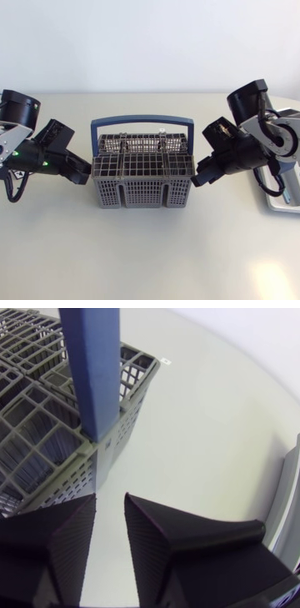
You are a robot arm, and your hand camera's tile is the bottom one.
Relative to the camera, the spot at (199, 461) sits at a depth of 24.7 centimeters.
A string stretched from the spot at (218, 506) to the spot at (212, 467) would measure 5.3 centimeters.
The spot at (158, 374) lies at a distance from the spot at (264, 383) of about 30.7 centimeters.
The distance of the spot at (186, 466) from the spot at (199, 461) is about 2.3 centimeters.
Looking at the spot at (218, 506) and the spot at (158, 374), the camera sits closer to the spot at (218, 506).
